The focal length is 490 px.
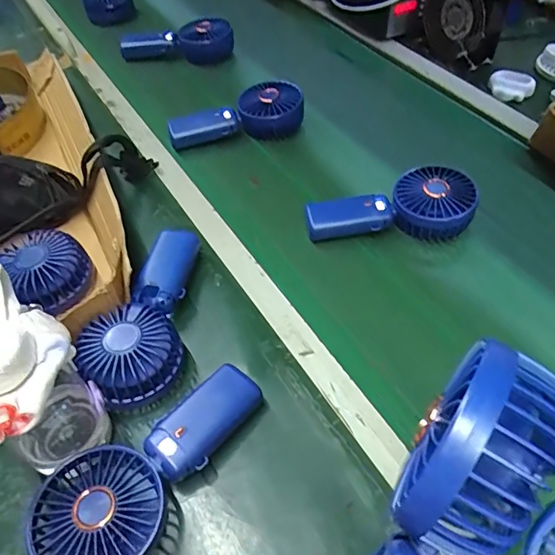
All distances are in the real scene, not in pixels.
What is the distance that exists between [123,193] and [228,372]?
296 millimetres

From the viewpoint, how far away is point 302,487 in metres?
0.372

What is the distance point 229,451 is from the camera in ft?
1.279

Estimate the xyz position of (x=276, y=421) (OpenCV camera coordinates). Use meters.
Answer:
(-0.001, 0.118, 0.402)

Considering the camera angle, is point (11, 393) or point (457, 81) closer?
point (11, 393)

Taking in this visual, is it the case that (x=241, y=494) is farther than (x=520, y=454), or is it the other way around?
(x=241, y=494)

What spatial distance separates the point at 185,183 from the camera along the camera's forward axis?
2.005 feet

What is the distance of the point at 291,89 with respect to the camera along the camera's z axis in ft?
2.142

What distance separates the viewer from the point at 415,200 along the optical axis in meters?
0.529

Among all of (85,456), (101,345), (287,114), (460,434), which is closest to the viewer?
(460,434)

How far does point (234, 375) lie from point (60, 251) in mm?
213

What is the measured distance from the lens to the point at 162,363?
1.322 feet

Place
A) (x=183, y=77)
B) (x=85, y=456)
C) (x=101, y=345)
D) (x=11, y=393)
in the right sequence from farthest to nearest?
(x=183, y=77)
(x=101, y=345)
(x=85, y=456)
(x=11, y=393)

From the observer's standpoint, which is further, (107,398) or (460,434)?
(107,398)

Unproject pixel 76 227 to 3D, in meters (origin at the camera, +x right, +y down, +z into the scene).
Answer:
(-0.225, -0.056, 0.554)

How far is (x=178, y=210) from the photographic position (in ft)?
1.814

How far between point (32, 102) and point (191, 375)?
437mm

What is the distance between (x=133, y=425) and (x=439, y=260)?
347 millimetres

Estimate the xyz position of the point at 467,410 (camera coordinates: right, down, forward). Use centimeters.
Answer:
(6.8, 4.8, 17.7)

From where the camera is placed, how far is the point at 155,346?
407 millimetres

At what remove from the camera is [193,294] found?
481mm

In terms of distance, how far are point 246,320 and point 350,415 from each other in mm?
128

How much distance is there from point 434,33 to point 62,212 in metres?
0.635
